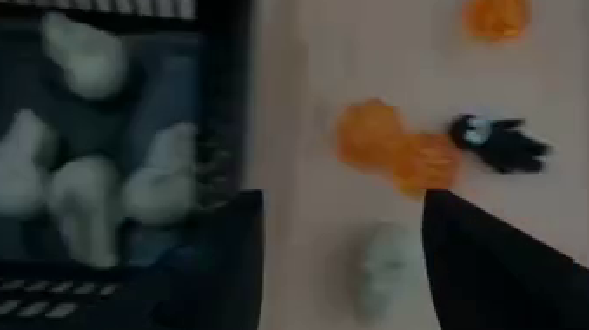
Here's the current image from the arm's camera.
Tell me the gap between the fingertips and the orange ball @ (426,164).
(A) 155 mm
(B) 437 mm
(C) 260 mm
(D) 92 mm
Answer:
D
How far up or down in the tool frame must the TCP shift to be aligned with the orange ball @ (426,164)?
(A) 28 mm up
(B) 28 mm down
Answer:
B
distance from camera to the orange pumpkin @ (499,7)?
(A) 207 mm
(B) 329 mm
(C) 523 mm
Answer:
A
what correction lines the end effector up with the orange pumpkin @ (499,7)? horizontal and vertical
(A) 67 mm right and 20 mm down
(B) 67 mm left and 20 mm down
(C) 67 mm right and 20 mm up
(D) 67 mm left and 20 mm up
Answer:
C
